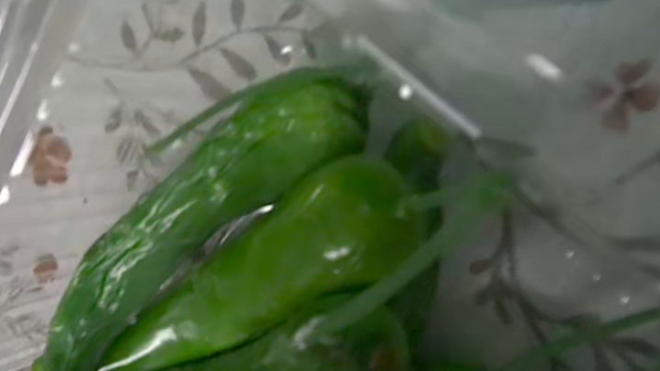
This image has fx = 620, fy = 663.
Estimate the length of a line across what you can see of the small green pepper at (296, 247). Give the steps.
True size ≈ 6.1 cm
Edge pixels: (127, 328), (408, 195)
Size in pixels = √((408 - 127)² + (328 - 195)²) = 311 px
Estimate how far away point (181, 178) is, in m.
0.118
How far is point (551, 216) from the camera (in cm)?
11.6
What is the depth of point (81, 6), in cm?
14.9
